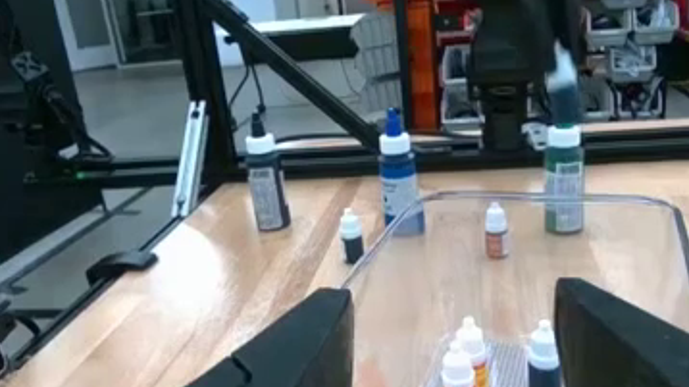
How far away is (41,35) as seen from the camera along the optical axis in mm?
2946

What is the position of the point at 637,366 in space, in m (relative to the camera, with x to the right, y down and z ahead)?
(0.036, 0.021, 0.074)

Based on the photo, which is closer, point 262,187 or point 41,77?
point 262,187

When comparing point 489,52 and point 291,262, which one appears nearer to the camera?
point 291,262

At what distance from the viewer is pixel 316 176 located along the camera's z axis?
787 millimetres

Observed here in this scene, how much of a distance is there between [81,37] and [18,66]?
3841 mm

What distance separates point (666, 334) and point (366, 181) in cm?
67.3

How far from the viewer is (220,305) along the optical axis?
1.664ft

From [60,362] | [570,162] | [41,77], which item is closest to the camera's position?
[60,362]

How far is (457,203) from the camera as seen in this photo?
0.437 metres

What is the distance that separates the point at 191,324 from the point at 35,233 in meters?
2.642

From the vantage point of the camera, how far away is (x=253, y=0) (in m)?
4.220

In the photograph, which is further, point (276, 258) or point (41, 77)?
point (41, 77)

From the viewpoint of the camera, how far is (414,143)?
804mm

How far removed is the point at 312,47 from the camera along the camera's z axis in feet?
8.811

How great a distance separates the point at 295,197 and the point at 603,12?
1.810 meters

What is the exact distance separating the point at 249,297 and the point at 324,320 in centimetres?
43.7

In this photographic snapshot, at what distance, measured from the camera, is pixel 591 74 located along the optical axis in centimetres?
225.9

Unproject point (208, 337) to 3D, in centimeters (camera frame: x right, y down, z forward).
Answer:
(-9.7, 10.5, 46.2)

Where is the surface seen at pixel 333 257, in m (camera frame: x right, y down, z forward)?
(-0.008, 0.057, 0.567)

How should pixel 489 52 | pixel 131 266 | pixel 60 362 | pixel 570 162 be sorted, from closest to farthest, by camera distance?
pixel 60 362 < pixel 570 162 < pixel 131 266 < pixel 489 52

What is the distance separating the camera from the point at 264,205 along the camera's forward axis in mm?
636
